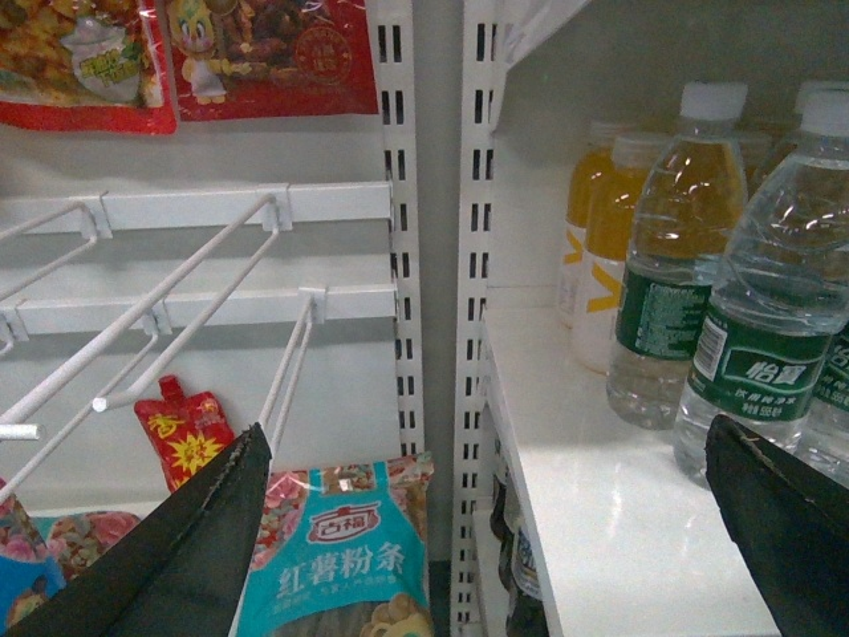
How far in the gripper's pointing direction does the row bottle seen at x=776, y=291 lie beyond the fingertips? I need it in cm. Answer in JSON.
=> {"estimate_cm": 16}
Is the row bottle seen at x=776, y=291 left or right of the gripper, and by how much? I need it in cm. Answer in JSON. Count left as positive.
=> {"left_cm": -16}
